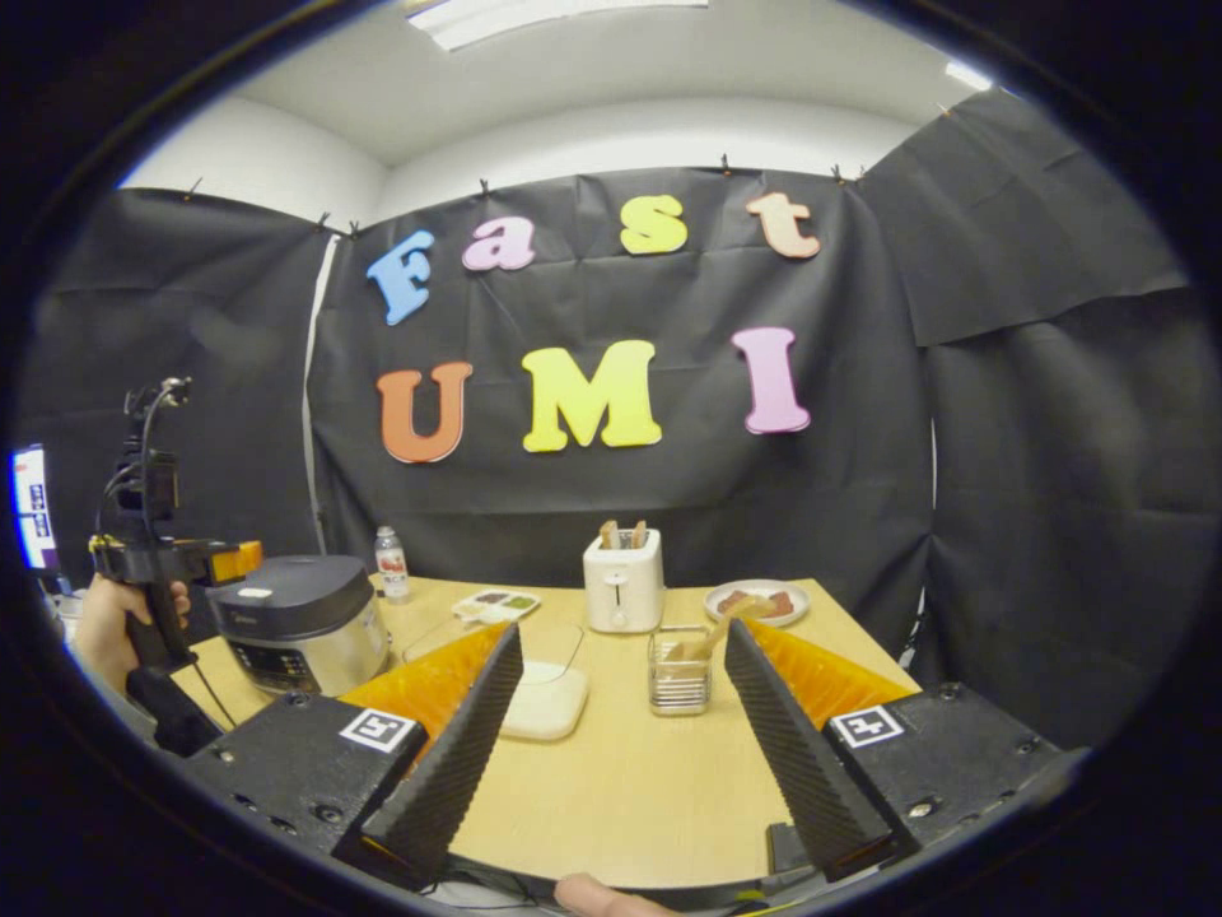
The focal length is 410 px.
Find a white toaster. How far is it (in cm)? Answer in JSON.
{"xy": [620, 568], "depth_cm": 65.3}
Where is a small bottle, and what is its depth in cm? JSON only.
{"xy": [388, 549], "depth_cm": 78.5}
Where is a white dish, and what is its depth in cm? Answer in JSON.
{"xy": [745, 583], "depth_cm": 80.6}
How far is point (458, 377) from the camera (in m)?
1.061
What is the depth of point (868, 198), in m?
0.910
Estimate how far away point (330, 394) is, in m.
1.090
